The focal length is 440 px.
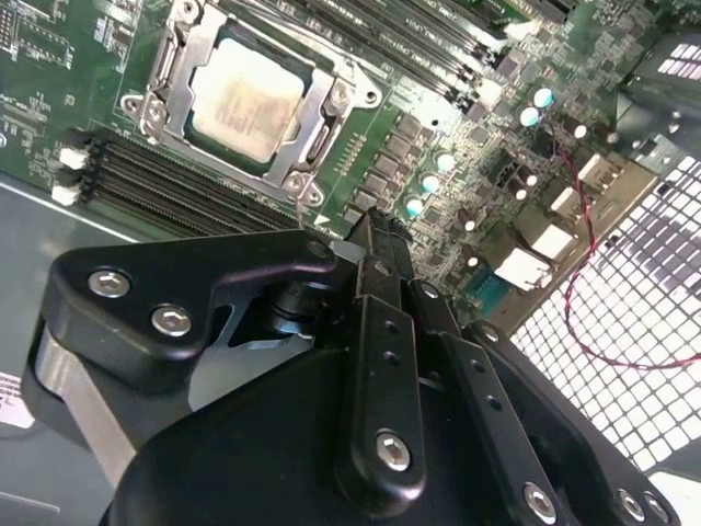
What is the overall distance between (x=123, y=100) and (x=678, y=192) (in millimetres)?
238

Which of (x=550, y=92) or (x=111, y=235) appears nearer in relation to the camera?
(x=550, y=92)

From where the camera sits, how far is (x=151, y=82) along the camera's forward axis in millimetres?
186

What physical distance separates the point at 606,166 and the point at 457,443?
0.561ft

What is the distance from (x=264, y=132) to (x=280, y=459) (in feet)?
0.533

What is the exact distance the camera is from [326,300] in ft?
0.364

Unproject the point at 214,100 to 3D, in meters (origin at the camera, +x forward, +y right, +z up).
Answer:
(0.188, -0.058, 0.070)

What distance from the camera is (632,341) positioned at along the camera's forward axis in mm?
159

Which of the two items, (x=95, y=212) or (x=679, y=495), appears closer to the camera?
(x=679, y=495)

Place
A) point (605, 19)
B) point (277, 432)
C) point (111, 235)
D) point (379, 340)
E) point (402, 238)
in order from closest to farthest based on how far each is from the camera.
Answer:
1. point (277, 432)
2. point (379, 340)
3. point (402, 238)
4. point (605, 19)
5. point (111, 235)

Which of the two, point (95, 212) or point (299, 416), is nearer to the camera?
point (299, 416)

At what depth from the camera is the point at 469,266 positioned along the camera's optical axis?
0.242m

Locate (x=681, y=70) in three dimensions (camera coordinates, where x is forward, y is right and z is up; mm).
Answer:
(169, 131, 75)

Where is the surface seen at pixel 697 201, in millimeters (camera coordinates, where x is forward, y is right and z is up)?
(160, 130, 22)

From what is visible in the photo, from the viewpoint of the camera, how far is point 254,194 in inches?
8.64

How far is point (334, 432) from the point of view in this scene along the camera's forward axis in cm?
6.9

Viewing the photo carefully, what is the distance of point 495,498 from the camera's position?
64 millimetres

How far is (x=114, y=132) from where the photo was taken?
20.2 centimetres

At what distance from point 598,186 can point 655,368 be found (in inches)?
3.56

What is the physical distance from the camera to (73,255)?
0.072 meters

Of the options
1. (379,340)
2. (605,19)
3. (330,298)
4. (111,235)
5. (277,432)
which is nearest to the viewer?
(277,432)

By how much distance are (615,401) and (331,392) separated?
0.426 ft

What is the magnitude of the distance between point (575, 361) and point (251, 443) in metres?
0.160
